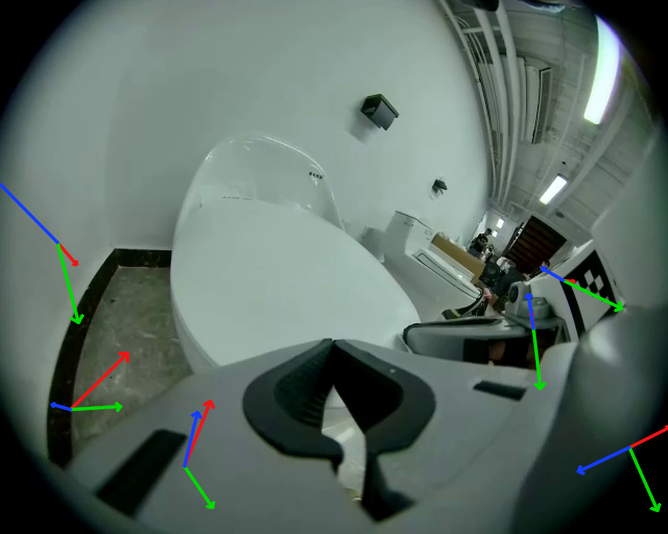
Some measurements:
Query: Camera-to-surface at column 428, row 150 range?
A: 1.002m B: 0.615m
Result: A
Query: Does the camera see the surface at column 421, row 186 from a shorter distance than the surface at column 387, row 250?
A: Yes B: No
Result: B
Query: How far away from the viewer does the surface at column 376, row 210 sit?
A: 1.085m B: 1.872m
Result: A
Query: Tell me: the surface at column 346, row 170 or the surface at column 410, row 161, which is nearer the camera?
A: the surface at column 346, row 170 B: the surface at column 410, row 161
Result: A
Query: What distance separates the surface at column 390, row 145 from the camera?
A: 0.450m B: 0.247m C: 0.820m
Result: C
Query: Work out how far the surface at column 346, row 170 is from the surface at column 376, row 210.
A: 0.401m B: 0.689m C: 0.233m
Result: A
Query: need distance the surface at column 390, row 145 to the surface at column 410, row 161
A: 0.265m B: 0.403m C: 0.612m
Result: A
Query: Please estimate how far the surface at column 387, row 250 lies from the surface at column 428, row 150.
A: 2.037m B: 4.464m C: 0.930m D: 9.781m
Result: C
